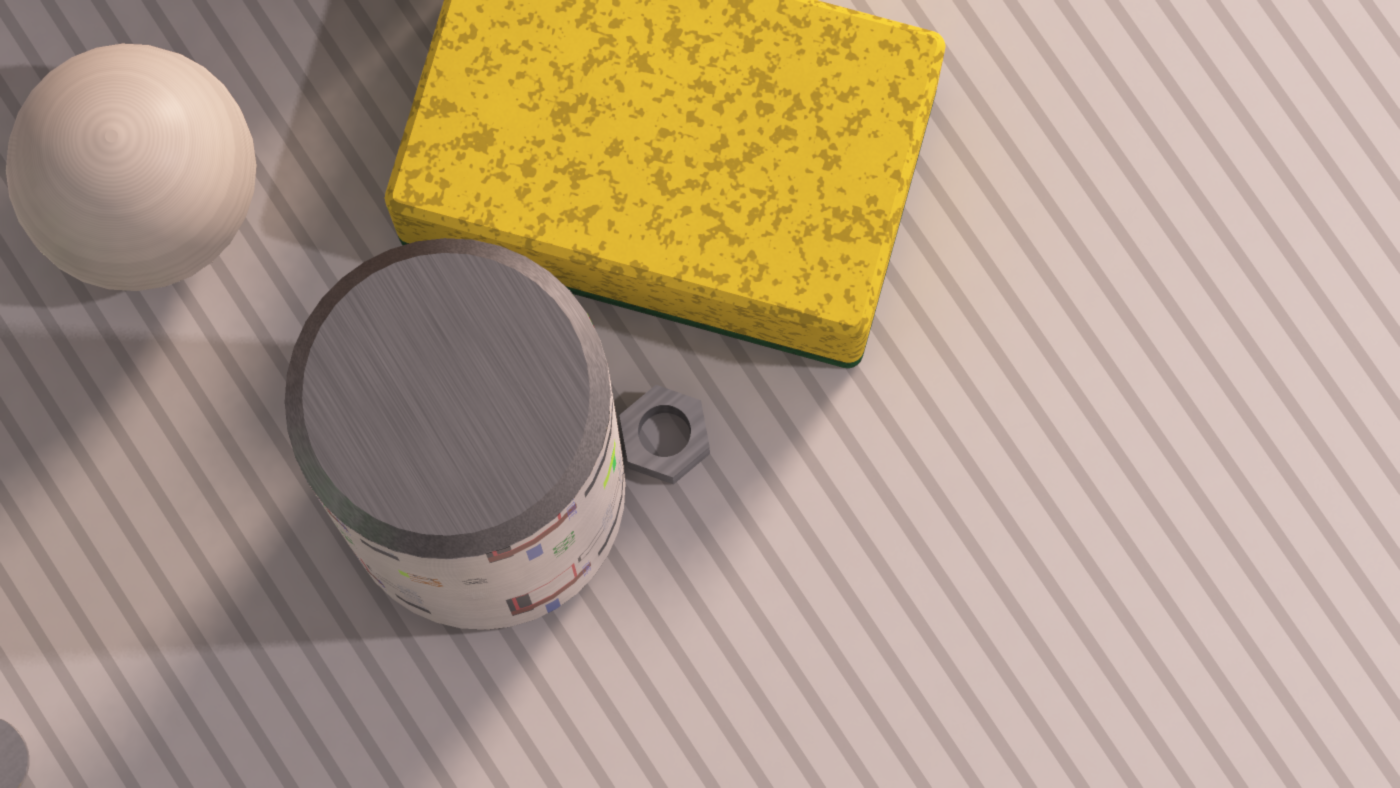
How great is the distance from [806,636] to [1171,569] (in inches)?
3.40

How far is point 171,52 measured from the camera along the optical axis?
85.0 centimetres

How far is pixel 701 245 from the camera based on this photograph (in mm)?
839

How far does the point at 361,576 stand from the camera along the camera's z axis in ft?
2.841

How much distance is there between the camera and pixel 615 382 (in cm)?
87.4

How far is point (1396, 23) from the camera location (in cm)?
89.0

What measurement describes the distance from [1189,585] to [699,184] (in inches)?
5.82

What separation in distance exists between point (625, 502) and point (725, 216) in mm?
75

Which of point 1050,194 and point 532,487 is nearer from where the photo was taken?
point 532,487

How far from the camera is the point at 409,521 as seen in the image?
0.745 metres

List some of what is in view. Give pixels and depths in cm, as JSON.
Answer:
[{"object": "sponge", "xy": [678, 155], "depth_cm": 84.3}, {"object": "nut", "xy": [659, 405], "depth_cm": 86.3}]

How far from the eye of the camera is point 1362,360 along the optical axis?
0.874m

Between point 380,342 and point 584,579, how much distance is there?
0.392ft

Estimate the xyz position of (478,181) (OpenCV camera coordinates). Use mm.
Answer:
(-50, -48, 843)

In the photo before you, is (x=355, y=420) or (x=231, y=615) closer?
(x=355, y=420)

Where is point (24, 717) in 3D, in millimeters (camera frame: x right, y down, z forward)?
(-156, 75, 860)

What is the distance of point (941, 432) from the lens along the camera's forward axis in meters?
0.872
